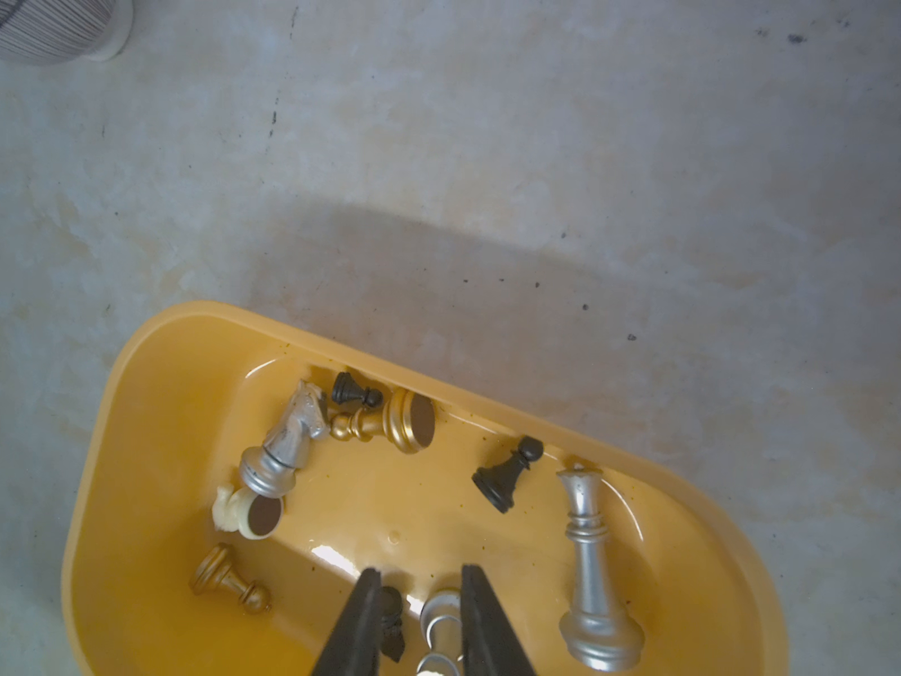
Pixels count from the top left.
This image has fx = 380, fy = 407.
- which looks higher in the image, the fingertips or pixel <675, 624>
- the fingertips
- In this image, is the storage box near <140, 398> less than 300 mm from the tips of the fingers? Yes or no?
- yes
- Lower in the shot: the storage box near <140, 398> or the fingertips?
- the fingertips
